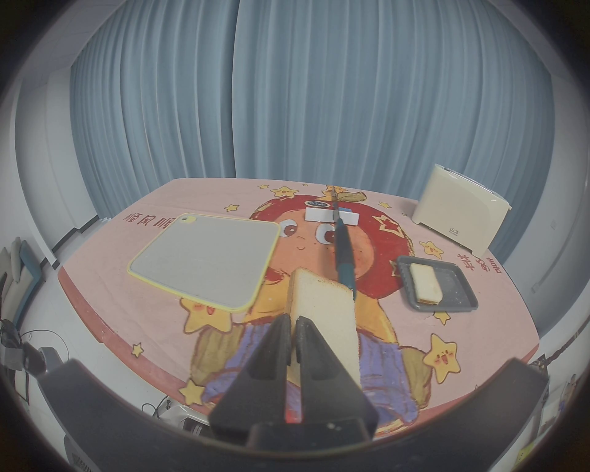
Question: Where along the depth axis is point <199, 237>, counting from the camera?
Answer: Roughly 283 millimeters.

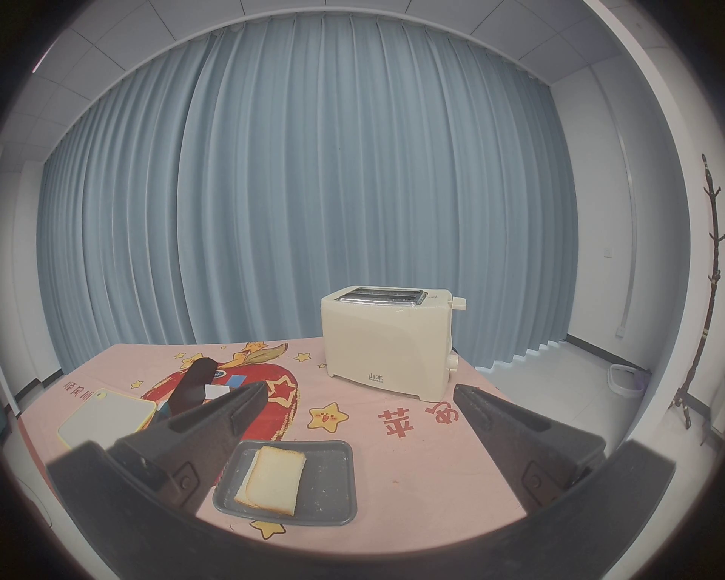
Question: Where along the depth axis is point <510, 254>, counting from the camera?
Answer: Roughly 1150 millimeters.

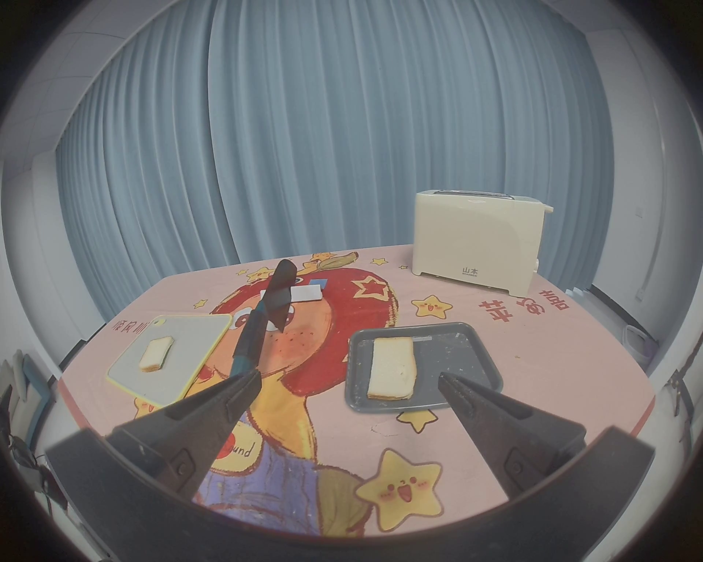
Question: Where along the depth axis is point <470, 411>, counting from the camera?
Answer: Roughly 67 millimeters.

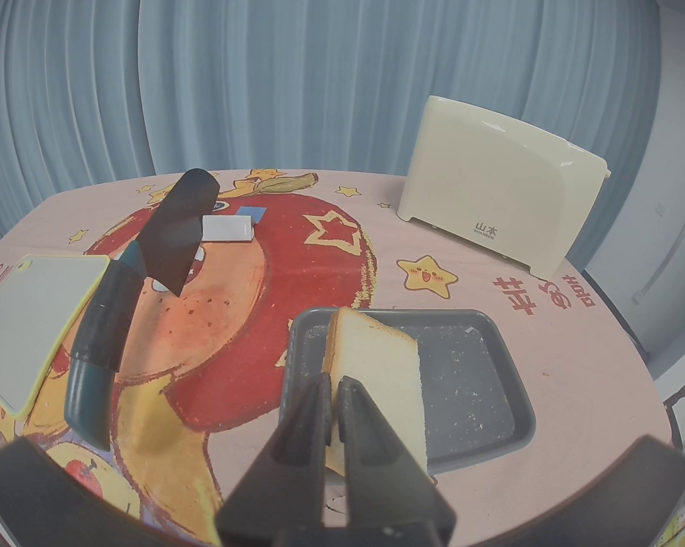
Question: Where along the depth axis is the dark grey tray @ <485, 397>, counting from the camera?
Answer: Roughly 129 millimeters.

